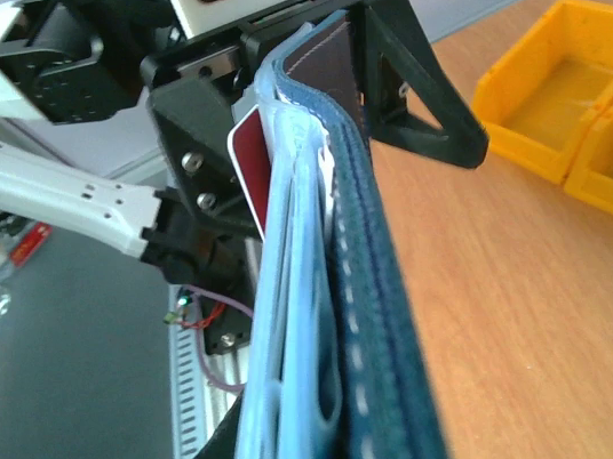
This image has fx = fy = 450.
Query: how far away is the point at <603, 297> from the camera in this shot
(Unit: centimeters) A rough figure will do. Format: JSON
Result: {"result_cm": 40}
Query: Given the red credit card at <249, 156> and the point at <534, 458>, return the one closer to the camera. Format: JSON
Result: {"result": "red credit card at <249, 156>"}
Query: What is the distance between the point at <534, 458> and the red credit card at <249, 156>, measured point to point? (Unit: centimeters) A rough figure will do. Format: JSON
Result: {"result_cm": 37}
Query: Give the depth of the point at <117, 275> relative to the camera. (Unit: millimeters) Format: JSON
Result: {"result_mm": 667}
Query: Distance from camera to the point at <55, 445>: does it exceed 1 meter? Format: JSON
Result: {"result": false}
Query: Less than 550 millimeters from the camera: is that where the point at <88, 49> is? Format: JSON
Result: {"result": true}
